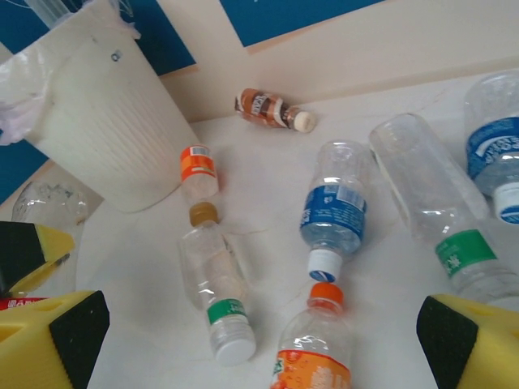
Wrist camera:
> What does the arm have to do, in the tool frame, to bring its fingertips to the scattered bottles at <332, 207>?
6.9 cm right; 7.6 cm down; 20.0 cm forward
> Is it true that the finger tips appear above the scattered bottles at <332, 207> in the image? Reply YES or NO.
NO
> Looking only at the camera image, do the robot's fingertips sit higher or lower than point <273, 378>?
higher
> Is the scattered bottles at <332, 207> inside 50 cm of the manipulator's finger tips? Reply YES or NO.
YES
